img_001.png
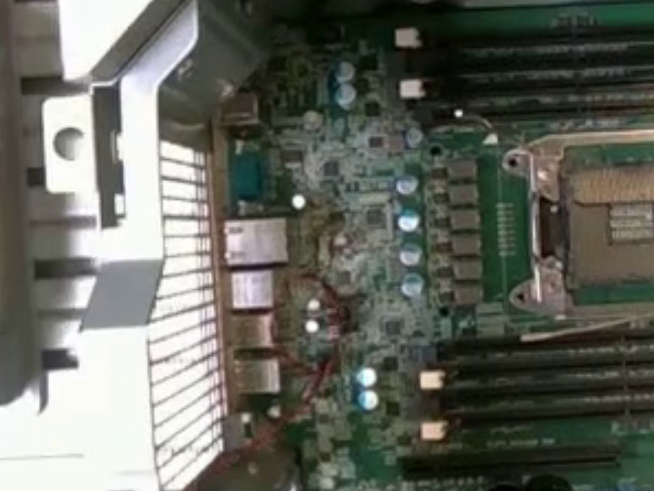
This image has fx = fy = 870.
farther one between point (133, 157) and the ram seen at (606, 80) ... The ram seen at (606, 80)
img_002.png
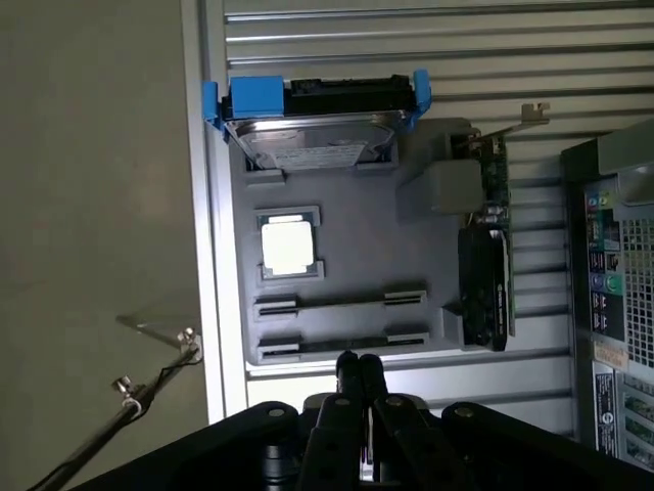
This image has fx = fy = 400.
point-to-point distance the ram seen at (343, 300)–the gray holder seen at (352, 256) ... 3.9 centimeters
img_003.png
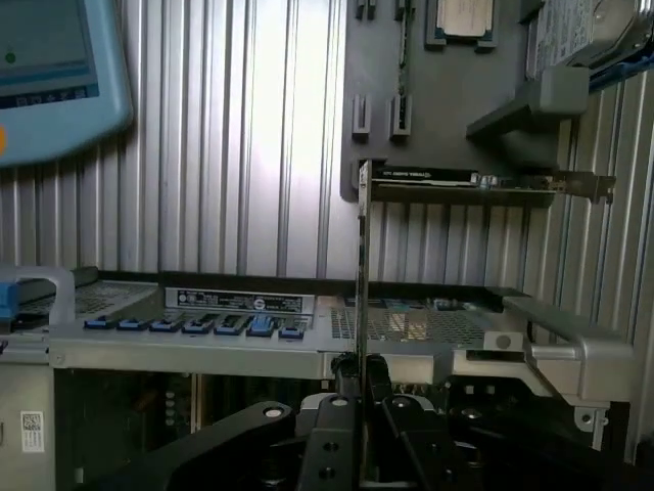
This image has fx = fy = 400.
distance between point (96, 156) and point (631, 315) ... 55.8 centimeters
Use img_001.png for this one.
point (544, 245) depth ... 34.8 centimeters
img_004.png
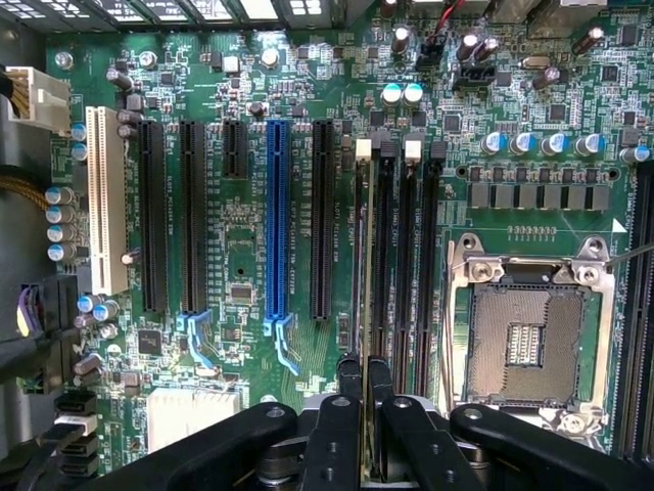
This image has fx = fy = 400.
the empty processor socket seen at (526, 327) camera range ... 18.6 centimeters
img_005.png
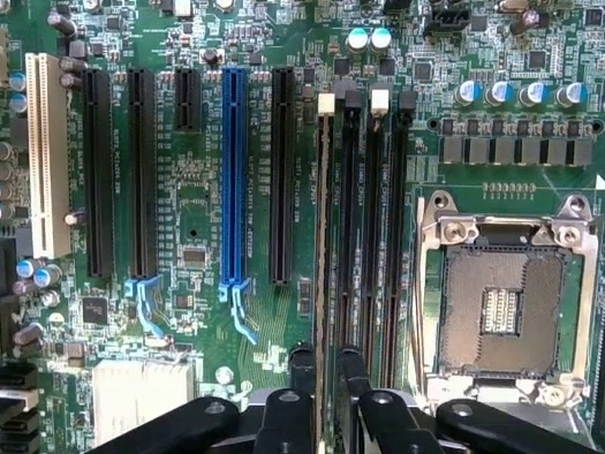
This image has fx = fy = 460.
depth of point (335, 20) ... 19.0 centimeters
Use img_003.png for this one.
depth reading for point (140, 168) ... 38.8 centimeters
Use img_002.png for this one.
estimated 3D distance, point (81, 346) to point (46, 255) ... 30.0 centimeters
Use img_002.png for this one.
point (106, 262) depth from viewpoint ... 122.1 centimeters
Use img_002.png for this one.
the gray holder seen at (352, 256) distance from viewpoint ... 35.3 centimeters
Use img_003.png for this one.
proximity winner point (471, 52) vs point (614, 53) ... Point (614, 53)
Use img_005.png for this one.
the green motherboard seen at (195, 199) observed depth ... 20.0 centimeters
